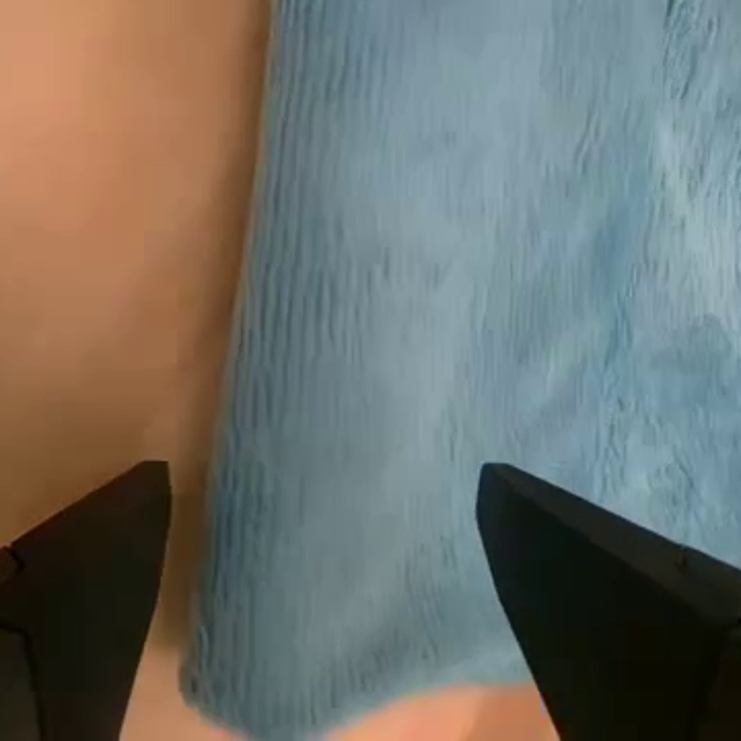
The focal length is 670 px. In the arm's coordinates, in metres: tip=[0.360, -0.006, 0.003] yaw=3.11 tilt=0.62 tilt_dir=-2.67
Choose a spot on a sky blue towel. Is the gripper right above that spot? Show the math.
Sky blue towel: pixel (538, 155)
Spot straight below the gripper: (304, 475)
Error right in the image ≈ 0.062 m
Error up in the image ≈ 0.064 m
Image right, in the arm's axes = (cos(yaw), sin(yaw)) = (cos(3.11), sin(3.11)) = (-1.000, 0.032)
Image up, in the arm's axes = (-sin(yaw), cos(yaw)) = (-0.032, -1.000)
Move = error right × image right + error up × image up = 0.062 × (-1.000, 0.032) + 0.064 × (-0.032, -1.000) = (-0.064, -0.062) m
New position = tip + move = (0.360, -0.006) + (-0.064, -0.062) = (0.296, -0.068) m
Length of the move = √((-0.064)² + (-0.062)²) = 0.089 m
Lined up (within 0.02 m)? 0.089 ≥ 0.02, so no
